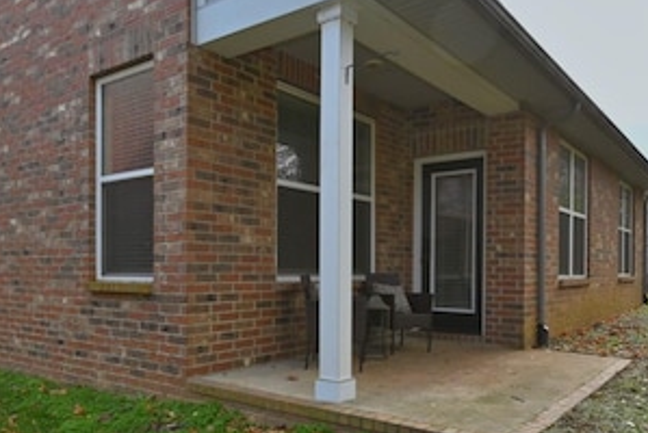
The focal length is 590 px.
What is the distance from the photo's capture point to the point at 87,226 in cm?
534

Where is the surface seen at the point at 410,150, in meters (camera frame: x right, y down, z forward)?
(1.06, -0.83, 7.47)

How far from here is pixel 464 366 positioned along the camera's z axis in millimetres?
5417

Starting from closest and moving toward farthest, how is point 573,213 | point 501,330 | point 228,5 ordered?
point 228,5 < point 501,330 < point 573,213

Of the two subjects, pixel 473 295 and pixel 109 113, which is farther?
pixel 473 295

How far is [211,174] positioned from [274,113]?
962 mm

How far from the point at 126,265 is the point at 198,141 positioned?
136 cm

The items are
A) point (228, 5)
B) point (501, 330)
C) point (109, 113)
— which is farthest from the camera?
point (501, 330)

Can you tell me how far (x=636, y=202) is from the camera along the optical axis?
13746 millimetres

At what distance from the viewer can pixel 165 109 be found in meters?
4.71

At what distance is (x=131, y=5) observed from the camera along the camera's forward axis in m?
5.09

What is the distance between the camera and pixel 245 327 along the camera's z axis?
4.98 metres

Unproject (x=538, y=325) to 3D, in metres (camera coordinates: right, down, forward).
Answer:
(2.41, 1.24, 6.85)

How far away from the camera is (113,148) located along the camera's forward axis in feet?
17.3

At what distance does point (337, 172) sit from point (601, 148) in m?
6.55

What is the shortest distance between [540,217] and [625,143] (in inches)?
123

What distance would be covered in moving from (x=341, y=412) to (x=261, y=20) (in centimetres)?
277

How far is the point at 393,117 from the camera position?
7.23m

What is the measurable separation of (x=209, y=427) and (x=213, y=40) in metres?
2.88

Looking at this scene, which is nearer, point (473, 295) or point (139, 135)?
point (139, 135)

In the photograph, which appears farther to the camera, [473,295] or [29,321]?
[473,295]

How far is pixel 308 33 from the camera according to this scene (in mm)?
4693

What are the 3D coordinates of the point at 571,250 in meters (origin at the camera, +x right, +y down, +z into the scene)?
(3.43, 0.47, 8.52)
